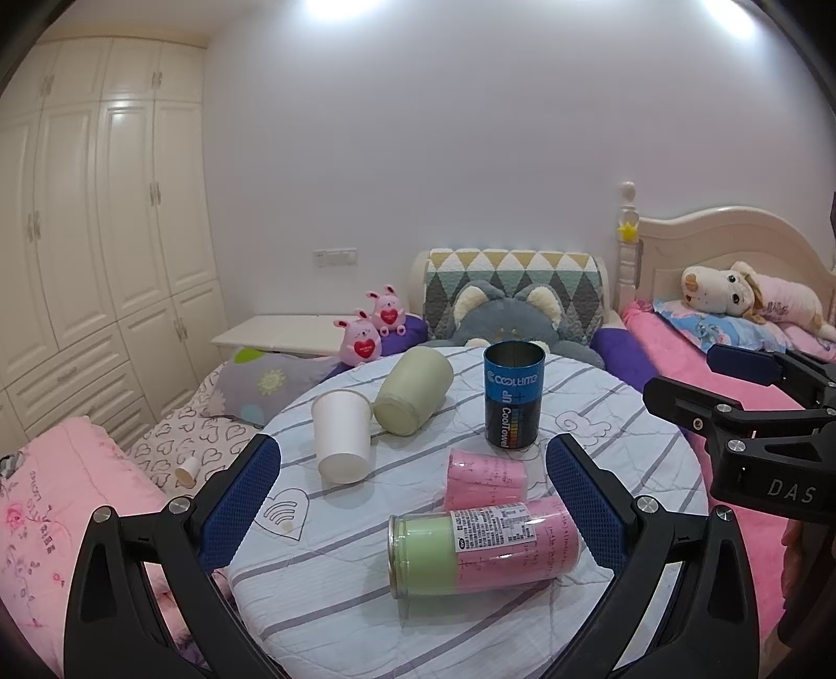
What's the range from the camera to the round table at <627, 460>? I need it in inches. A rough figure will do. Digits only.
11
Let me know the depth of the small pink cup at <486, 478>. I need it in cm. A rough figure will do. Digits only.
24
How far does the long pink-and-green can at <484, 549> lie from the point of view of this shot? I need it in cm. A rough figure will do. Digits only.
17
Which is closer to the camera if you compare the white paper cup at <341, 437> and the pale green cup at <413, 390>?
white paper cup
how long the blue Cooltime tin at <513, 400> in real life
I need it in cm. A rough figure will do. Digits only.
12
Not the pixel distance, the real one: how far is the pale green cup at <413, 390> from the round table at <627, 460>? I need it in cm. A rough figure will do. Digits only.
27
